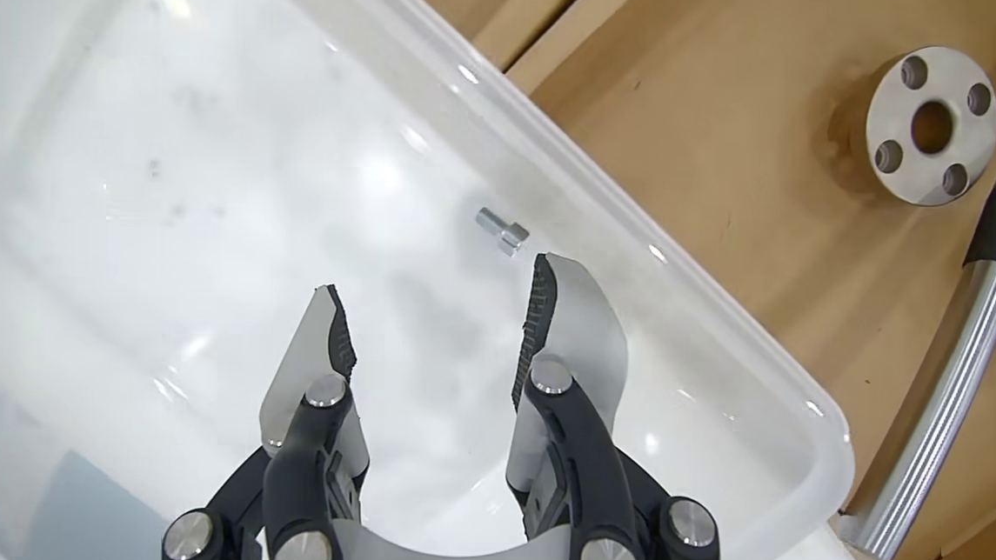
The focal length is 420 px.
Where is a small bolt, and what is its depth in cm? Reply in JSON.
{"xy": [504, 230], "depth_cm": 18.4}
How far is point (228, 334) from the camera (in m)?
0.20
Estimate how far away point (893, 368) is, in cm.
18.4
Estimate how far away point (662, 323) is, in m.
0.19
